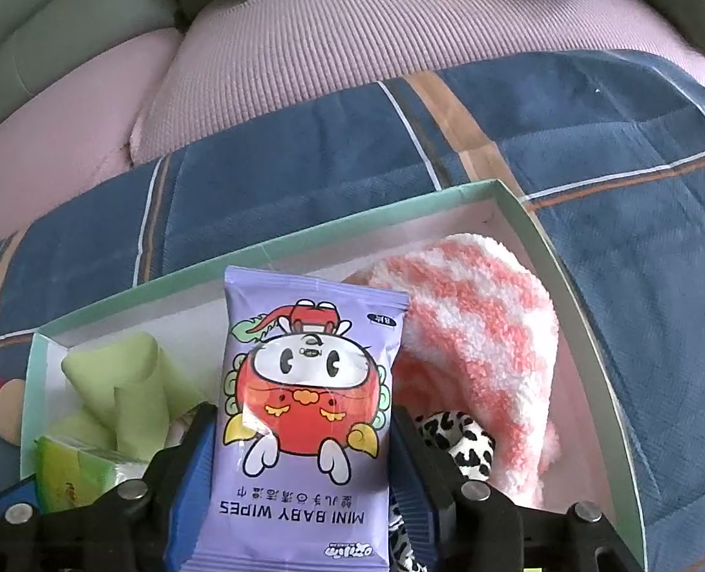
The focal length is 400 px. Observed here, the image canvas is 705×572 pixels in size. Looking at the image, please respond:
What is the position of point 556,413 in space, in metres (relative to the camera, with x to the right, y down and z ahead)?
(0.085, 0.050, 0.141)

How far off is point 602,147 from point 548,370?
176mm

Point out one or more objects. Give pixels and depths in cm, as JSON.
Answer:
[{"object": "tray", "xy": [561, 298], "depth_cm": 15.2}, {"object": "purple baby wipes pack", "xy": [306, 436], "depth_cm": 10.0}]

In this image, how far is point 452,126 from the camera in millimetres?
242

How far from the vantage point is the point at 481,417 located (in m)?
0.112

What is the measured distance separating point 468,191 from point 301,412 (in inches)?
5.12

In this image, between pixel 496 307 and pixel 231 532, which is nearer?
pixel 231 532

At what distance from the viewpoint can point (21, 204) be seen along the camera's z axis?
14.41 inches

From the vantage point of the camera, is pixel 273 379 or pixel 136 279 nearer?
pixel 273 379

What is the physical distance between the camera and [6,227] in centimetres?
35.3

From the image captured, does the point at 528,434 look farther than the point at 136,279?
No

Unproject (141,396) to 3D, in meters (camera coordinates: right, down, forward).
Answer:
(-0.085, 0.045, 0.141)

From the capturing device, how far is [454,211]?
0.186 m

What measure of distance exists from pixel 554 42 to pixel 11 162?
2.498 ft

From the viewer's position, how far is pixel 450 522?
69 mm

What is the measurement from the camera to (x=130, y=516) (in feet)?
0.194

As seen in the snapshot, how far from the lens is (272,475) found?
96 mm

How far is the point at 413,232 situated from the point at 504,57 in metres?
0.218
